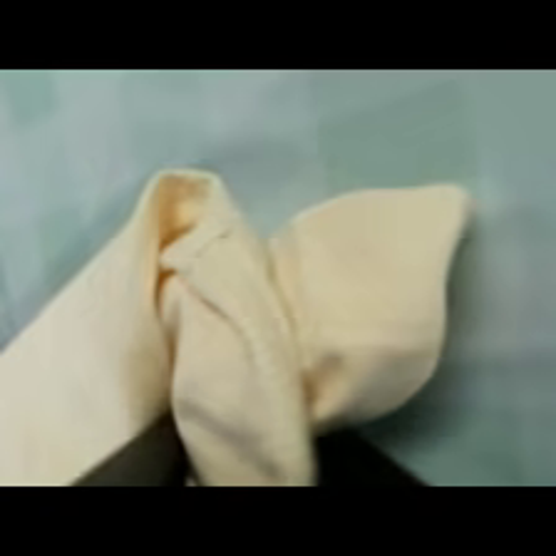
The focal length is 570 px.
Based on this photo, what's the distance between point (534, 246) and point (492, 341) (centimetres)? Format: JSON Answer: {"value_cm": 2.4}
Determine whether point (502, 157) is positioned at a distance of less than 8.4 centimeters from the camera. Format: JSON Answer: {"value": false}
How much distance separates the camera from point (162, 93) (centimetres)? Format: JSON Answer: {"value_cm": 18.9}
